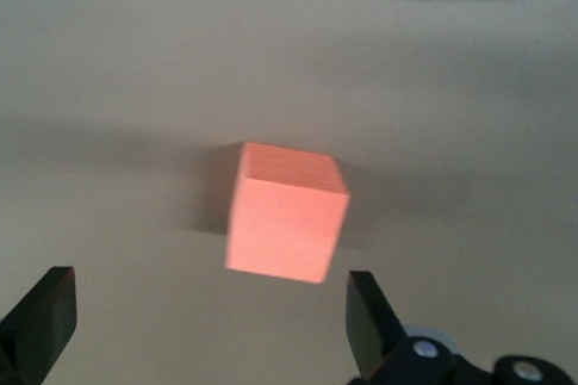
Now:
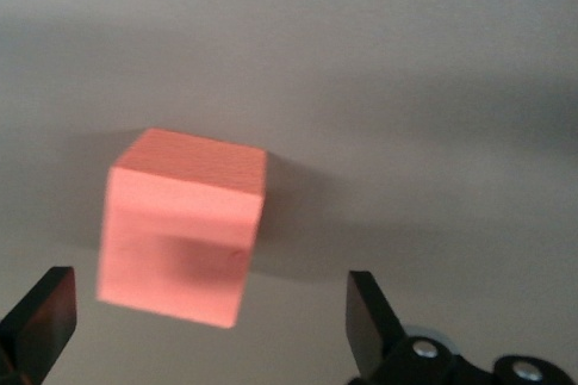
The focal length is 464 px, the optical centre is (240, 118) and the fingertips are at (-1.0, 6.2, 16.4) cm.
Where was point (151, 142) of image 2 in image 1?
[255, 154]
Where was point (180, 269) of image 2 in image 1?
[287, 246]
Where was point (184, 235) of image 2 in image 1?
[291, 222]
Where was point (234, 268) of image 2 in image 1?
[325, 244]
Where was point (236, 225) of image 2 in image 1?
[329, 215]
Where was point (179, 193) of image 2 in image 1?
[289, 194]
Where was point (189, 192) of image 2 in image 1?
[297, 194]
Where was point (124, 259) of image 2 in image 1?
[247, 240]
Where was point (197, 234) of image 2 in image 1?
[301, 222]
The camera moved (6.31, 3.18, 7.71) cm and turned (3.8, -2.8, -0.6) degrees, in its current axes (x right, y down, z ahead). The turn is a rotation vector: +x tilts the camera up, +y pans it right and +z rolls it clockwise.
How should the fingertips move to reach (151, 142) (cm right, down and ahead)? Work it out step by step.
In image 1: (255, 154)
Lens distortion: small
With the camera's turn undone = (255, 154) rotated by (-3.8, 2.8, 0.6) degrees = (277, 186)
Disparity in x = 277 - 151 = 126 px
Pixels from centre = 277 - 240 = 37 px
Depth = (focal length · move right - pixels from centre · move ahead) / disparity = (464 · 6.31 - 37 · 7.71) / 126 = (2927.84 - 285.27) / 126 = 2642.57 / 126 = 21.0 cm
Right of the camera = (x - centre x) · depth / focal length = (151 - 240) · 21.0 / 464 = -4.0 cm
Down from the camera = (y - centre y) · depth / focal length = (142 - 118) · 21.0 / 464 = 1.1 cm
From the fingertips = (right, down, depth) - fingertips = (-4.0, 1.1, 21.0) - (-1.0, 6.2, 16.4) = (-3.0, -5.1, 4.6) cm
Between the fingers? no
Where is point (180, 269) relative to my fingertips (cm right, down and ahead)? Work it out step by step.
In image 1: (287, 246)
Lens distortion: small
With the camera's turn undone = (287, 246) rotated by (-3.8, 2.8, 0.6) degrees = (310, 281)
Disparity in x = 310 - 180 = 130 px
Pixels from centre = 310 - 240 = 70 px
Depth = (focal length · move right - pixels from centre · move ahead) / disparity = (464 · 6.31 - 70 · 7.71) / 130 = (2927.84 - 539.7) / 130 = 2388.14 / 130 = 18.4 cm
Right of the camera = (x - centre x) · depth / focal length = (180 - 240) · 18.4 / 464 = -2.4 cm
Down from the camera = (y - centre y) · depth / focal length = (269 - 118) · 18.4 / 464 = 6.0 cm
From the fingertips = (right, down, depth) - fingertips = (-2.4, 6.0, 18.4) - (-1.0, 6.2, 16.4) = (-1.4, -0.2, 2.0) cm
Between the fingers? no
